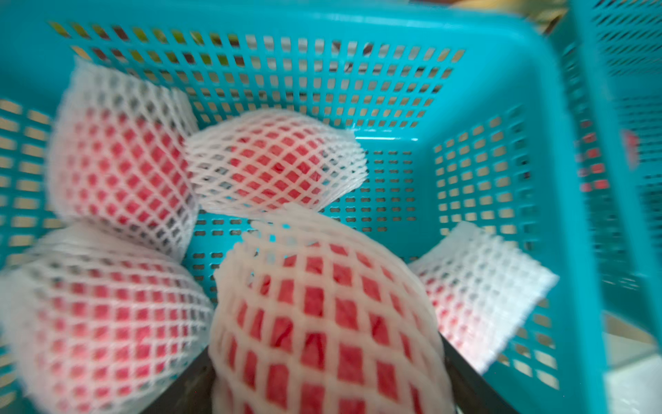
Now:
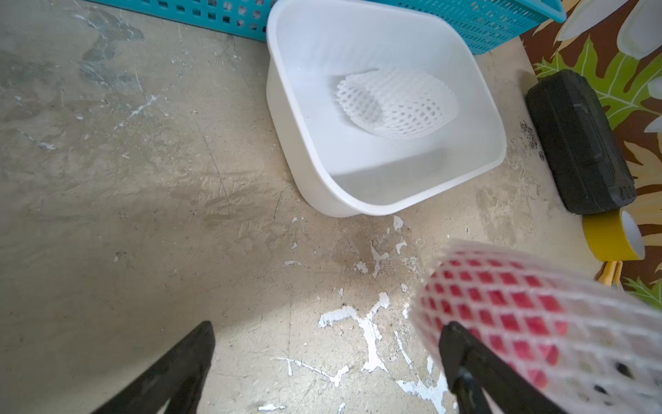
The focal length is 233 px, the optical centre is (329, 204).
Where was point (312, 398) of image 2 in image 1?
out of view
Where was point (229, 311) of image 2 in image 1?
out of view
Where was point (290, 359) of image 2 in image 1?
out of view
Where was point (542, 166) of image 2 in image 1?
out of view
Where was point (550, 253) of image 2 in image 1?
out of view
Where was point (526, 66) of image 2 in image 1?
out of view
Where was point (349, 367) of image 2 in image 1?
out of view
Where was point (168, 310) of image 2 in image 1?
out of view
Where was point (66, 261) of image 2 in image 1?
out of view
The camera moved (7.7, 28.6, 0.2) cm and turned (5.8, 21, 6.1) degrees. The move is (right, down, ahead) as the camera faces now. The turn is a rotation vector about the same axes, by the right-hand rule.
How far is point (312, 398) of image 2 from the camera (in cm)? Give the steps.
In image 1: out of view, so can't triangulate
Estimated depth ≈ 16.6 cm
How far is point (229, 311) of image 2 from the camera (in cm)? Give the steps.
In image 1: out of view, so can't triangulate
Estimated depth ≈ 15.7 cm
